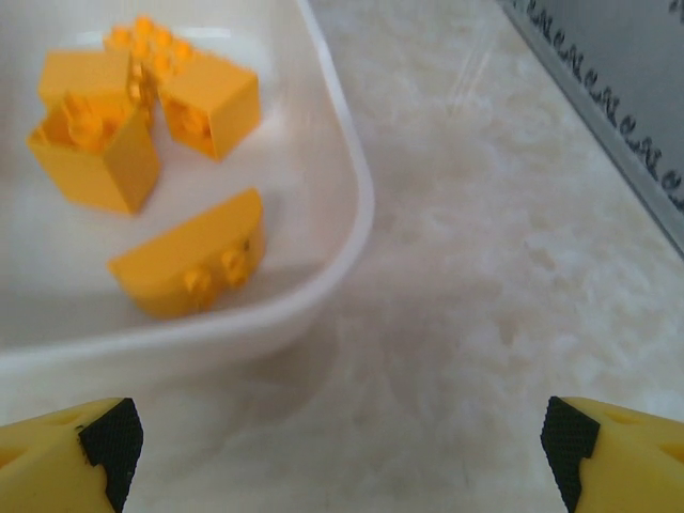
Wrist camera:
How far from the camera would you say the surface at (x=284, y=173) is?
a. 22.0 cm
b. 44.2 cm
a
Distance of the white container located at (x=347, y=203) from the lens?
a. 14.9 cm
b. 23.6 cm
a
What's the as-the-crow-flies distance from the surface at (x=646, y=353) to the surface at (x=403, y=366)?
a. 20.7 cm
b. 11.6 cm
b
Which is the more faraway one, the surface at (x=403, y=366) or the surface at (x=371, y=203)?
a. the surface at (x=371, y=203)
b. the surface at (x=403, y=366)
b
